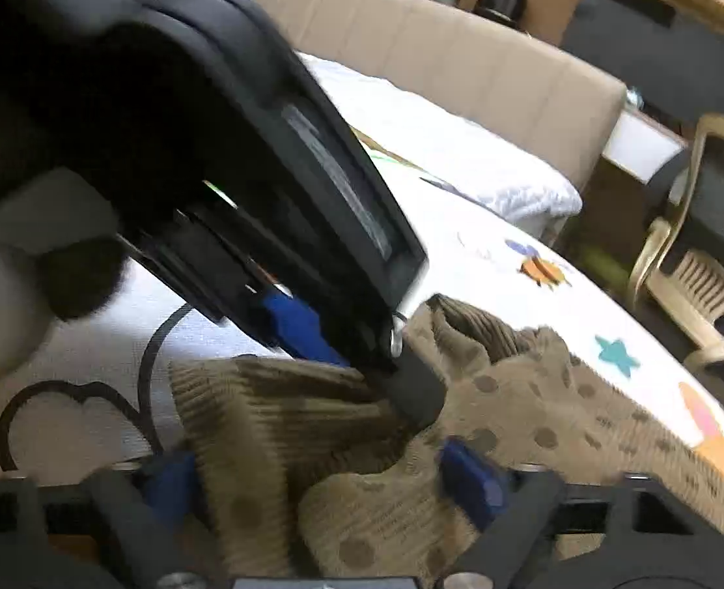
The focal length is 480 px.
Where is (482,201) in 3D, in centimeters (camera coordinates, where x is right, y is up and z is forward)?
(18.2, 14.1, 70.8)

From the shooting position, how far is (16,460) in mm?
122

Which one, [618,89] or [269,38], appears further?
[618,89]

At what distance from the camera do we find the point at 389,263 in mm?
108

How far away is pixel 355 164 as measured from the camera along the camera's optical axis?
0.10 meters

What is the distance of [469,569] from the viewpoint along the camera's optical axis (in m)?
0.06

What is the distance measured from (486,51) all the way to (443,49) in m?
0.14

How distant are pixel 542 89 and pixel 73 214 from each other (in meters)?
1.43

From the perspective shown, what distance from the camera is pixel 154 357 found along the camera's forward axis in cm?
18.7

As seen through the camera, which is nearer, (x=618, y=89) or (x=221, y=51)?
(x=221, y=51)

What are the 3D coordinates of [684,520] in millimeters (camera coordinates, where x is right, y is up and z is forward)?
(59, -39, 66)

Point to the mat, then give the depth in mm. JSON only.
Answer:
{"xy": [482, 253], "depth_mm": 413}

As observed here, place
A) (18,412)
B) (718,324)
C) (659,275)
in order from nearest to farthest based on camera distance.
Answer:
(18,412)
(718,324)
(659,275)

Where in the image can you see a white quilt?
(450, 149)

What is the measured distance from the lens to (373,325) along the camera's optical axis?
119 mm

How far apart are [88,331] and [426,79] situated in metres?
1.48

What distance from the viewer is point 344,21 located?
5.083 feet

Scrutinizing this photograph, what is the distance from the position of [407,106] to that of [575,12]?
938mm

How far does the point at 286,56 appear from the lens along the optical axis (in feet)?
0.28
